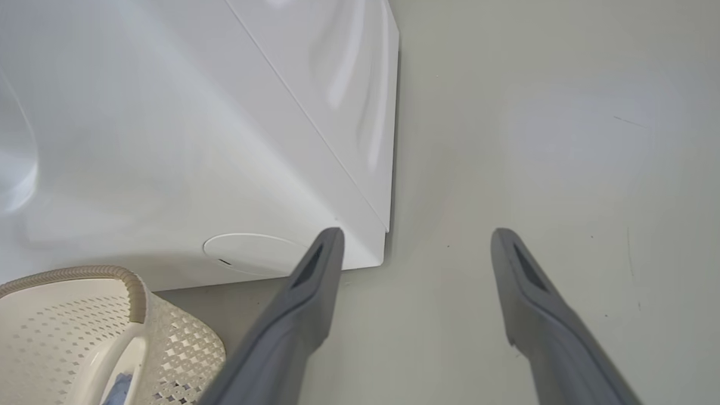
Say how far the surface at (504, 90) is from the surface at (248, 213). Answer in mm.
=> 349 mm.
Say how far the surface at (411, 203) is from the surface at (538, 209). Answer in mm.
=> 141 mm.
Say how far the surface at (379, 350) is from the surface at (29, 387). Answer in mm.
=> 428 mm.
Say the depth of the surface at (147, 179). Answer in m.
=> 0.271 m.
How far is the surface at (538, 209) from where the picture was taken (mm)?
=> 360 mm.
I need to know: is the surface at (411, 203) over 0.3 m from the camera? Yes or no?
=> Yes.
